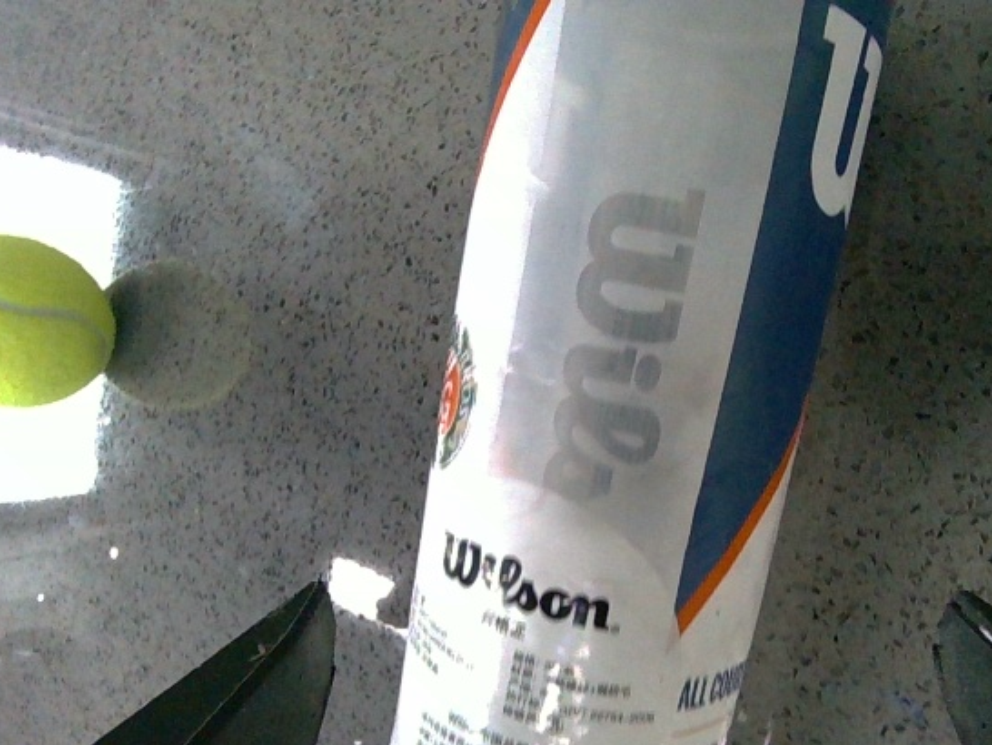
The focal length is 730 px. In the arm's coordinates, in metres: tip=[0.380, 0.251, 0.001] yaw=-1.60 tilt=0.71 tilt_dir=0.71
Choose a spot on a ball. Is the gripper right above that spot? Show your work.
Ball: at (46, 317)
Going straight down, the gripper lands at: (673, 580)
Offset right in the picture ≈ -0.249 m
Offset up in the picture ≈ 0.061 m
Picture right, in the arm's axes = (cos(yaw), sin(yaw)) = (cos(-1.60), sin(-1.60)) = (-0.029, -1.000)
Picture up, in the arm's axes = (-sin(yaw), cos(yaw)) = (1.000, -0.029)
Move = offset right × picture right + offset up × picture up = -0.249 × (-0.029, -1.000) + 0.061 × (1.000, -0.029) = (0.068, 0.247) m
Goal = tip + move = (0.380, 0.251) + (0.068, 0.247) = (0.448, 0.498) m
Distance to move = √(0.068² + 0.247²) = 0.256 m
Lined up (within 0.02 m)? 0.256 ≥ 0.02, so no
